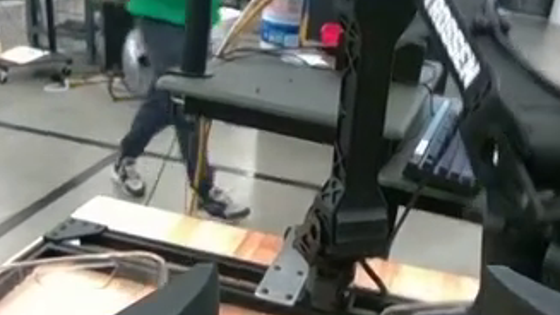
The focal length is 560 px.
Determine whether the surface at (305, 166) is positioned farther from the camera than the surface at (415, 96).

Yes

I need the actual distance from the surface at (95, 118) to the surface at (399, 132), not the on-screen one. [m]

3.01

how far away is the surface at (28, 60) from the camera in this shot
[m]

4.07

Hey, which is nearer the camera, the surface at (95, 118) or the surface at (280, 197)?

surface at (280, 197)

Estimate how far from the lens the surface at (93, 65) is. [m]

4.28

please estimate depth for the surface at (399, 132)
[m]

0.94

